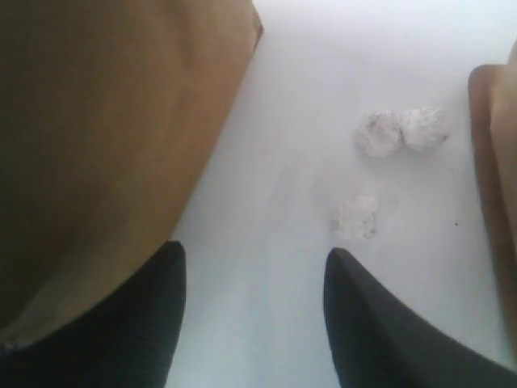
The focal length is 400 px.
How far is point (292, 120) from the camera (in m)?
0.170
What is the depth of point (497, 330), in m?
0.140
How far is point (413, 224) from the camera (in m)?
0.153
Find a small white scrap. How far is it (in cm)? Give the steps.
Position in the image: (356, 213)
Edge pixels: (356, 196), (356, 239)
Apparent span = 239 - 196 = 43 px
Physical span: about 1.7 cm
Depth = focal length * physical span / apparent span = 400 * 1.7 / 43 = 15.8 cm
